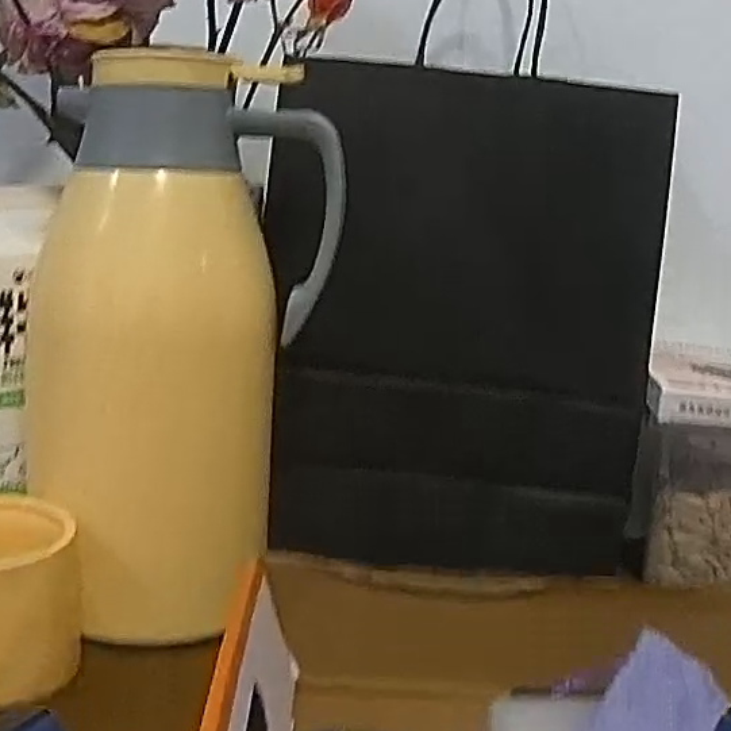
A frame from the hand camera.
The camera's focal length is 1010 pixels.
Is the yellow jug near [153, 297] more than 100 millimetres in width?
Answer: yes
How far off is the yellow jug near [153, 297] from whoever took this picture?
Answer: It's 48.6 centimetres away.
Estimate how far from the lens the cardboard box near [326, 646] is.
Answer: Estimated at 49.8 centimetres.
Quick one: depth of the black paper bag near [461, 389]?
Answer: Looks like 64.1 centimetres.
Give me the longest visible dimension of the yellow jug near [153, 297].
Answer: close to 31.4 centimetres
